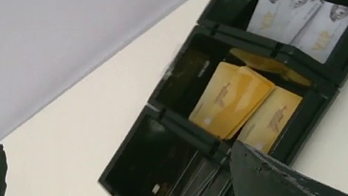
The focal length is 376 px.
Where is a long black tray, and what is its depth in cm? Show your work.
Location: (178, 73)
Opposite edges: (179, 52), (309, 135)
Apparent size = √((309 − 179)² + (135 − 52)²) = 154 px
Real size ≈ 18.3 cm
Depth = focal length × real size ÷ apparent size = 376 × 18.3 ÷ 154 = 44.7 cm
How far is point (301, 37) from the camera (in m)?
0.456
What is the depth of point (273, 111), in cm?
44.6
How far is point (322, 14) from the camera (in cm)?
44.8
